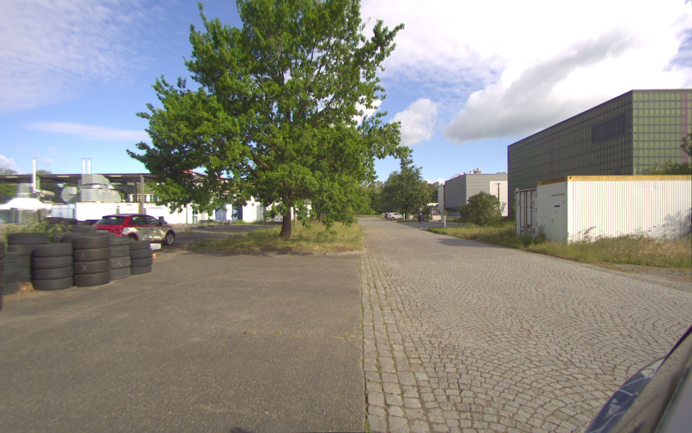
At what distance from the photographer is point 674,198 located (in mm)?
13560

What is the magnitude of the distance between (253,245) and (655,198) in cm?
1556

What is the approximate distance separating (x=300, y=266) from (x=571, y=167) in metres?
35.3

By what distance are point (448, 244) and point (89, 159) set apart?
54234mm

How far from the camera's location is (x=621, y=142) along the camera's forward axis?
28.7 m

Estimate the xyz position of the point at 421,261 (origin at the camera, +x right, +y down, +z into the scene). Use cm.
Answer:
(249, 147, 1105)

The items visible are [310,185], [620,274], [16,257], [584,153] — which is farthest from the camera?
[584,153]

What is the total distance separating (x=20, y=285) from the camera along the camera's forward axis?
6.90m

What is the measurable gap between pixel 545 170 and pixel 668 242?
3264 centimetres

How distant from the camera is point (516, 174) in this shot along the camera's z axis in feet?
157

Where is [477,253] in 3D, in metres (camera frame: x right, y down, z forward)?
(4.98, 1.43, 13.09)

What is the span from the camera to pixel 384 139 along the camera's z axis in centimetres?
1520

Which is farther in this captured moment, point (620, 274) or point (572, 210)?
point (572, 210)

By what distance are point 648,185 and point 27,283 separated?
19238 millimetres

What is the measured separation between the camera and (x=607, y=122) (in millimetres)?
30462

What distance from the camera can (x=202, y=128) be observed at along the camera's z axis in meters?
11.1

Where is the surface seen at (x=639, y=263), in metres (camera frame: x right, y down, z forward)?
(8.26, 1.36, 9.90)

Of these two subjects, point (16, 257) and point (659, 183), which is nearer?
point (16, 257)

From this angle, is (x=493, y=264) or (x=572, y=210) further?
(x=572, y=210)

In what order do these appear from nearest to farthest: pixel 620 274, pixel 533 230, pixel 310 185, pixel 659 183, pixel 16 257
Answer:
1. pixel 16 257
2. pixel 620 274
3. pixel 310 185
4. pixel 659 183
5. pixel 533 230

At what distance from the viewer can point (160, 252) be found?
1381 centimetres

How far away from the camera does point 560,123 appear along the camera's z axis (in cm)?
3726

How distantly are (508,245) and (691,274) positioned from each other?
24.9ft
